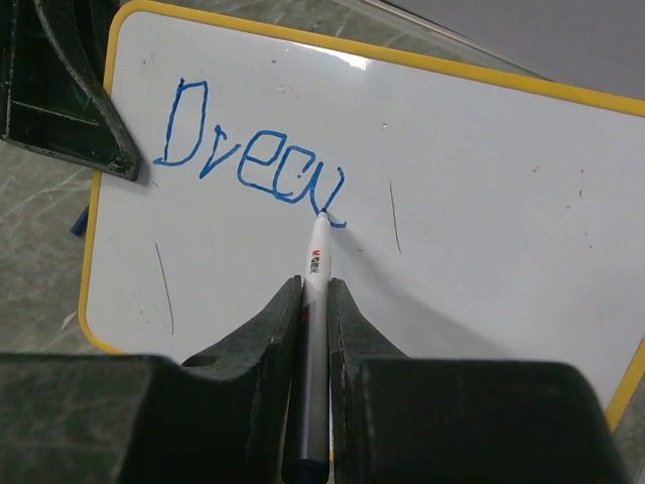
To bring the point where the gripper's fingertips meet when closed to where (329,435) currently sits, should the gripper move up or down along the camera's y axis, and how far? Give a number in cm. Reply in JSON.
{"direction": "down", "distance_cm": 2.2}

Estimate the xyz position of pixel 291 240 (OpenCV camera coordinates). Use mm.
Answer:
(-20, 0, 203)

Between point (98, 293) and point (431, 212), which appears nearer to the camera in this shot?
point (431, 212)

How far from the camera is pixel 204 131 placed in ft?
0.69

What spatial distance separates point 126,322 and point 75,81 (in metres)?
0.14

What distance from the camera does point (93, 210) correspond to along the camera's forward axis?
238 mm

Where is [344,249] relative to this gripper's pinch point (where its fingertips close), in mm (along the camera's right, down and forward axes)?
(12, -14, 46)

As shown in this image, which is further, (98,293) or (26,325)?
(26,325)

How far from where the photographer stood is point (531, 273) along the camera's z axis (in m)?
0.17

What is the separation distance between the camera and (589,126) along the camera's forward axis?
0.16 m

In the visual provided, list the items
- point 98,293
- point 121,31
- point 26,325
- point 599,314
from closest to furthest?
point 599,314, point 121,31, point 98,293, point 26,325

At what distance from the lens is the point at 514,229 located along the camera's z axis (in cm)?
17.1

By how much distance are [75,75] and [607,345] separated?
298mm

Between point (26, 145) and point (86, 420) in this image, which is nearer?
point (86, 420)

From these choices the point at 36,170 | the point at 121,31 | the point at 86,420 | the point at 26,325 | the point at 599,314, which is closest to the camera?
the point at 86,420

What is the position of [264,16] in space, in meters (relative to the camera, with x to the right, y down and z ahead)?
(-0.103, -0.351, 0.617)

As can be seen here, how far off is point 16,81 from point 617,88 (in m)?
0.64

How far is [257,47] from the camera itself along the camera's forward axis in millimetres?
196

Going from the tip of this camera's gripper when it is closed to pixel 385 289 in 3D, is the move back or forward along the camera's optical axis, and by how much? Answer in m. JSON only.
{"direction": "forward", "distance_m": 0.042}

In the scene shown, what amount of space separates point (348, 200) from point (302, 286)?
64mm

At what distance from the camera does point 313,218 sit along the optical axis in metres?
0.20

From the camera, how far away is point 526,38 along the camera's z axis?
0.53m

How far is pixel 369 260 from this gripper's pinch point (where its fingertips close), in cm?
5.0

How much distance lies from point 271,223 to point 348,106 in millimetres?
69

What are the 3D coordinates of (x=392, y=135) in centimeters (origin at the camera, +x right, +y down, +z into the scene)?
(2.8, -4.8, 18.1)

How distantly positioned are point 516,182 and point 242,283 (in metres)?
0.14

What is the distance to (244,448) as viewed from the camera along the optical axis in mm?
63
